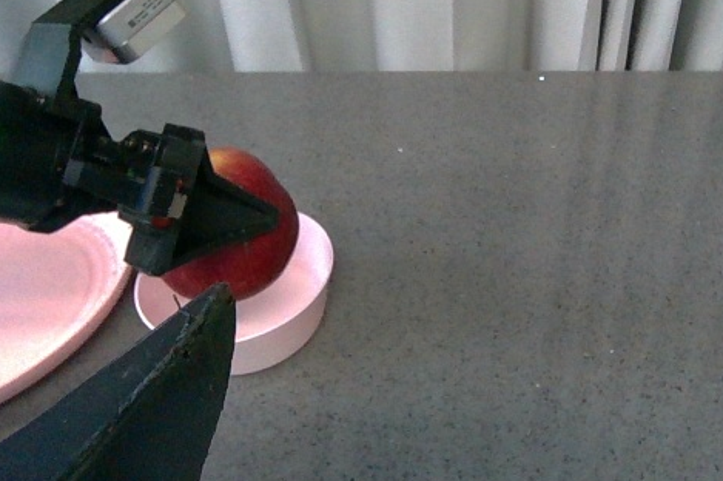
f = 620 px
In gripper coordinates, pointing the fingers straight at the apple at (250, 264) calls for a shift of 11.4 centimetres to the left and 15.2 centimetres down.
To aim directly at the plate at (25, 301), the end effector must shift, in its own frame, down.
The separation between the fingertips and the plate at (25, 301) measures 42.9 centimetres.
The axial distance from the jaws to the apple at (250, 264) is 19.3 centimetres.
